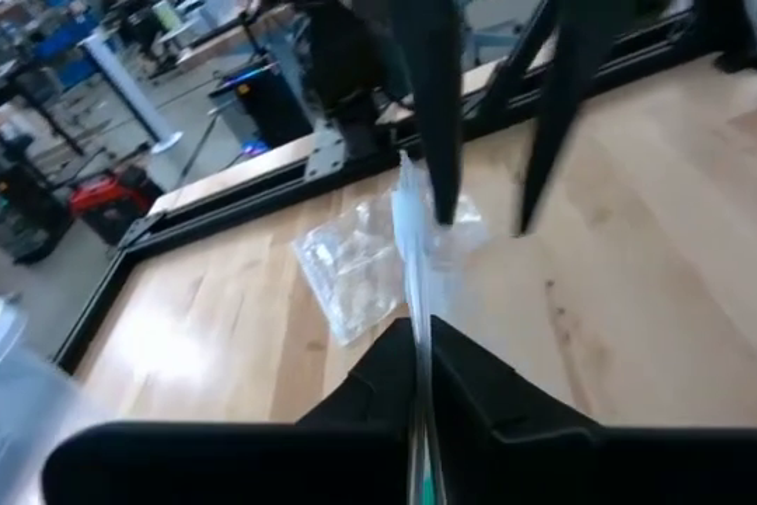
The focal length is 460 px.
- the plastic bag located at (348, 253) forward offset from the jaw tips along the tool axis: 32.2 cm.
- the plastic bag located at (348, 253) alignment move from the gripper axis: 4.0 cm to the left; 9.4 cm down.
